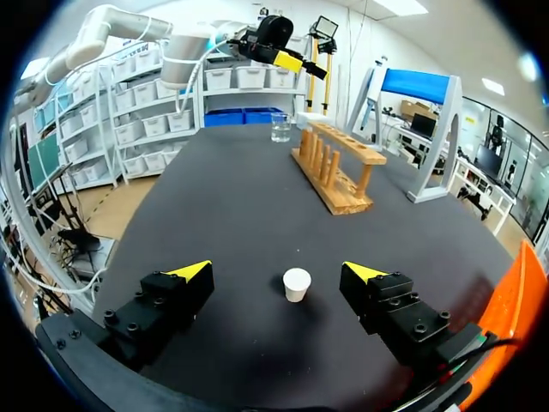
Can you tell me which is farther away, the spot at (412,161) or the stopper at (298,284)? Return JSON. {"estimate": "spot at (412,161)"}
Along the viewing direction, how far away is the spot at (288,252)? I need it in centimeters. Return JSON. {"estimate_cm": 18}
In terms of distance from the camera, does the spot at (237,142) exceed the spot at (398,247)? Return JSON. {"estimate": true}
